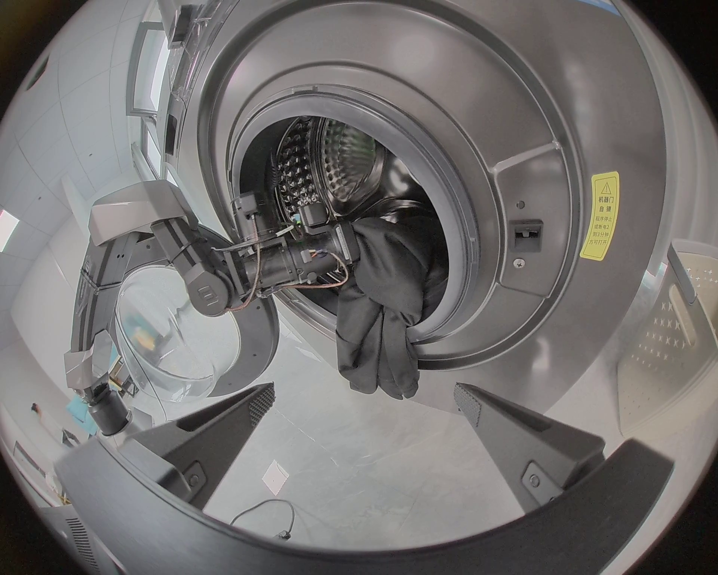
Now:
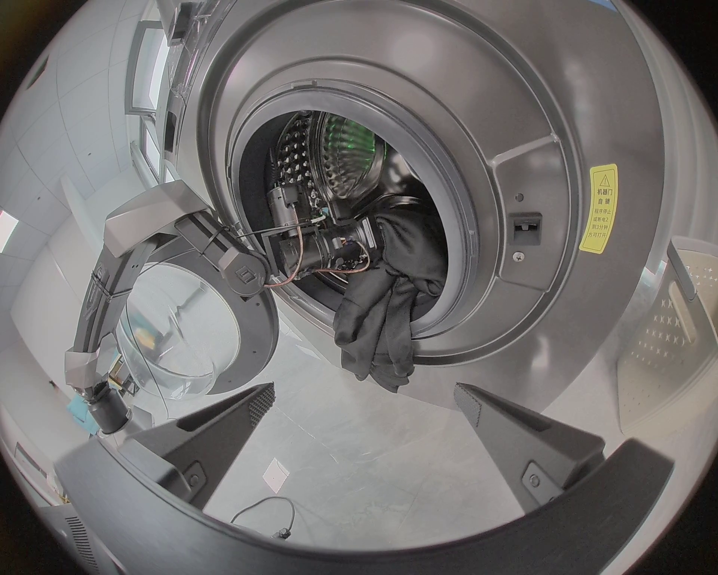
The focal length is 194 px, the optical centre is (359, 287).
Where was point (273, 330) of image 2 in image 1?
[274, 333]
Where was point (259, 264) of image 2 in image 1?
moved
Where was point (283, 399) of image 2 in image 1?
[283, 402]
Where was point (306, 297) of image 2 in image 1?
[305, 300]
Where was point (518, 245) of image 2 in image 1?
[519, 252]
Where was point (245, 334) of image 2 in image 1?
[245, 337]
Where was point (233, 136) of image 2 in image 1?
[234, 140]
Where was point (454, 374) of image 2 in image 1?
[455, 376]
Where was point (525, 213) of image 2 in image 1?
[526, 221]
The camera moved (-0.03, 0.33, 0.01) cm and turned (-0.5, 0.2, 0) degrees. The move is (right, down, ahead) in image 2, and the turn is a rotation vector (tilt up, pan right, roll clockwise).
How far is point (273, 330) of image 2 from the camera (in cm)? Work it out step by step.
Match in image 1: (274, 333)
Lens distortion: small
Corrected for the turn = (274, 333) rotated by (0.5, -0.2, 0) degrees = (273, 331)
Shift in y = 331 - 330 = 1 px, too small to triangulate
Depth ≈ 39.0 cm
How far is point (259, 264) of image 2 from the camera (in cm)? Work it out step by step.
Match in image 1: it moved, so can't triangulate
Depth ≈ 22.2 cm
